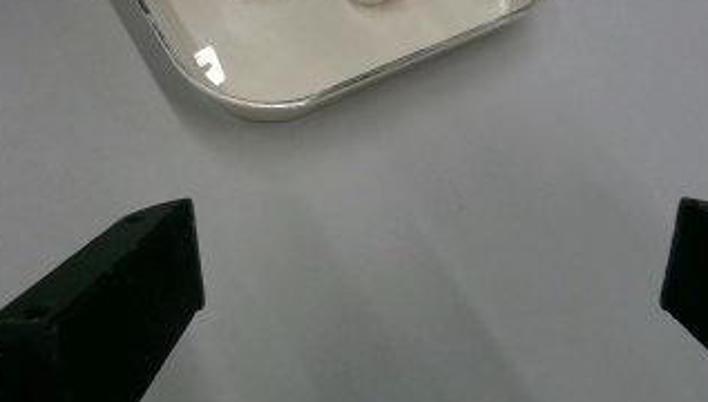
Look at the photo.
[INFO] the point at (322, 213) depth value: 0.149 m.
[INFO] depth reading for the point at (610, 224): 0.165 m.
[INFO] est. distance the point at (418, 182) to the point at (141, 126): 0.088 m.
[INFO] camera depth of the point at (313, 266): 0.142 m.
[INFO] the point at (418, 182) depth value: 0.159 m.
